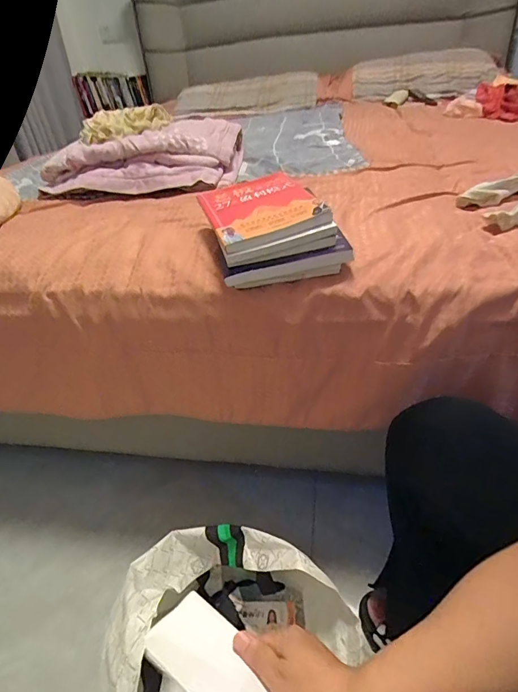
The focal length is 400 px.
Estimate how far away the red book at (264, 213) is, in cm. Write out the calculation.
Opposite edges: (219, 241), (328, 206)
Actual span ≈ 16.7 cm
Span in pixels = √((328 - 219)² + (241 - 206)²) = 114 px
Depth = focal length · actual span / span in pixels = 400 · 16.7 / 114 = 58.6 cm
